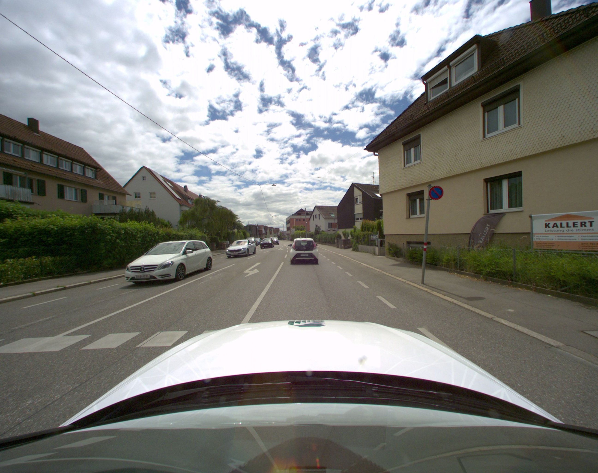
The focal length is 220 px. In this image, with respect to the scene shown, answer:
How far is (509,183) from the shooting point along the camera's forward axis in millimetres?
8491

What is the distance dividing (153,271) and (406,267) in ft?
33.3

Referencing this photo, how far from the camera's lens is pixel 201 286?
7.28 meters

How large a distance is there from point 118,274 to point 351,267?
11.2 metres

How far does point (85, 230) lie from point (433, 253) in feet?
52.8

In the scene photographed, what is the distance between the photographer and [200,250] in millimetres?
10507

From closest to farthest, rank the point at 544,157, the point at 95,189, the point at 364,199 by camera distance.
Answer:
the point at 544,157 → the point at 95,189 → the point at 364,199

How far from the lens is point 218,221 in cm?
3251

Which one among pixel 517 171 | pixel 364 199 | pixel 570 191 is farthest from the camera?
pixel 364 199

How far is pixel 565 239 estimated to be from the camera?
6044mm

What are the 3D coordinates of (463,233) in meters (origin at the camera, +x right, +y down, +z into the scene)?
(6.98, -0.06, 9.74)

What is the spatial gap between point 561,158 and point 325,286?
8315 millimetres

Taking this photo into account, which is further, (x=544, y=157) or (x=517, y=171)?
(x=517, y=171)

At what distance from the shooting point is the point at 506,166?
824 centimetres

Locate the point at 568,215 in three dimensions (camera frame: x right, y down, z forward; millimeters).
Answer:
(7083, -531, 5979)

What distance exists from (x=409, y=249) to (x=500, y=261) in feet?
15.6

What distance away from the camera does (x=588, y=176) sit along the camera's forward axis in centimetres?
645

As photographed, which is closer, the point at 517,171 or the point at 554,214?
the point at 554,214

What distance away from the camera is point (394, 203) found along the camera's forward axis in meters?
13.0

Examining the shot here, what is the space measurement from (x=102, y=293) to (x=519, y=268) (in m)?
11.7

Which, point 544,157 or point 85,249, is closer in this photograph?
point 544,157

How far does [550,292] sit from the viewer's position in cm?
487

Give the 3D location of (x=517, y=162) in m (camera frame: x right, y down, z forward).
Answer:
(7.60, -2.53, 7.95)
